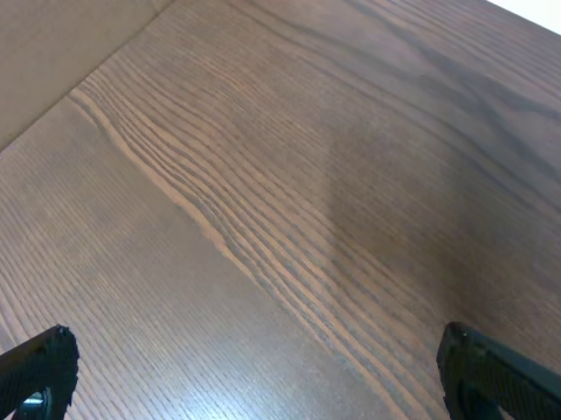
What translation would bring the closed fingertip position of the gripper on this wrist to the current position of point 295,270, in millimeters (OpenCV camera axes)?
(20, 15, 215)

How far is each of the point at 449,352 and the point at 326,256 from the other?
0.223 m

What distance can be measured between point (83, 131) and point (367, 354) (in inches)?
13.37

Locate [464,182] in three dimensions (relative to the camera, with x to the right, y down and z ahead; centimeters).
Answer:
(15.0, -2.2, 32.3)

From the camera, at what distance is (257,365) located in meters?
0.287

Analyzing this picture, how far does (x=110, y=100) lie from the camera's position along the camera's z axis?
0.386 m

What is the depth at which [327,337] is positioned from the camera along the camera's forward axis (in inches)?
11.41

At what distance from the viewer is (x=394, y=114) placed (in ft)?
1.149

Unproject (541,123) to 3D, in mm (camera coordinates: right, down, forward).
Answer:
(219, -73, 335)

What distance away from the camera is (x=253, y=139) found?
0.354 m

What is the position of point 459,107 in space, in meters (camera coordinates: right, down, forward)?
(0.157, -0.090, 0.347)

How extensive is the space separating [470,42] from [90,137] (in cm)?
38.1

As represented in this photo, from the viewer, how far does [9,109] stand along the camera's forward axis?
0.364 metres

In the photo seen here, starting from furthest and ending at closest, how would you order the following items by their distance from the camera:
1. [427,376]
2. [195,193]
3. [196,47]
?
[196,47] → [195,193] → [427,376]

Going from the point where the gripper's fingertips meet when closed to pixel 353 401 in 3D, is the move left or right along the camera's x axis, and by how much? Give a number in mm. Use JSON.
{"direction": "right", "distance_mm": 60}

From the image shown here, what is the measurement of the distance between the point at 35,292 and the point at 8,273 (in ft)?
0.120

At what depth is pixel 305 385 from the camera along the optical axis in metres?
0.280

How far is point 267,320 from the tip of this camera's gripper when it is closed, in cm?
21.0

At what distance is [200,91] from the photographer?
37.9 cm

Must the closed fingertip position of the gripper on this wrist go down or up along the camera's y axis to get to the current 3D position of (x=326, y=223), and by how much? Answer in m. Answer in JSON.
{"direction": "up", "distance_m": 0.023}

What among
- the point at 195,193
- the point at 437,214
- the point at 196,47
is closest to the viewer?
the point at 437,214

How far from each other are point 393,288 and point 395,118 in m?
0.152

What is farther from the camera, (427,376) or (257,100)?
(257,100)

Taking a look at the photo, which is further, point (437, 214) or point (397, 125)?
point (397, 125)

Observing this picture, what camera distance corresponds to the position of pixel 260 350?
0.290 m

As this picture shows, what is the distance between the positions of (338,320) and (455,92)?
228 mm

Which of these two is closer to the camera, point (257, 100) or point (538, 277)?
point (538, 277)
